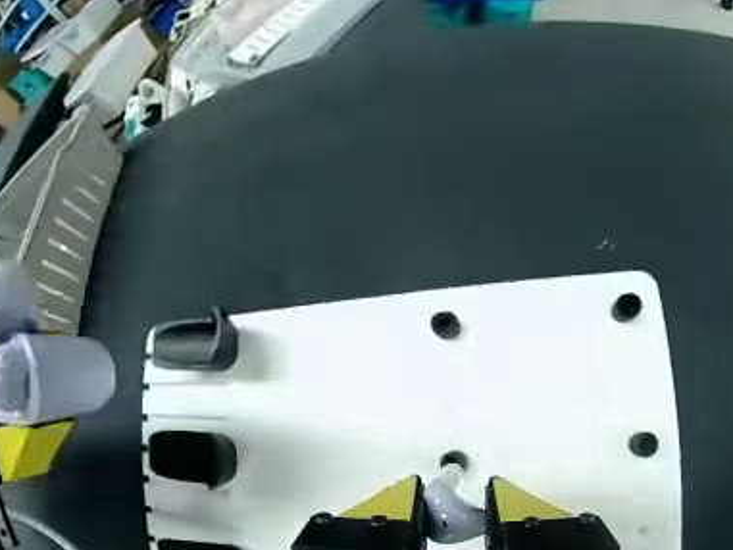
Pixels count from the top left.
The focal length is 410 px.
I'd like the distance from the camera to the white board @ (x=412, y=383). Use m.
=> Around 0.174 m.
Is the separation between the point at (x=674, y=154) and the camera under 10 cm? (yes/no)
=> no
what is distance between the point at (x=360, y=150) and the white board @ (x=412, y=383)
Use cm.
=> approx 14.9 cm
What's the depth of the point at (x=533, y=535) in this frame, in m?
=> It's 0.071 m away.
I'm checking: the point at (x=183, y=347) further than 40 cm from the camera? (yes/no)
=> no
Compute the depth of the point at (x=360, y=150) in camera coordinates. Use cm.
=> Estimated at 24.9 cm.
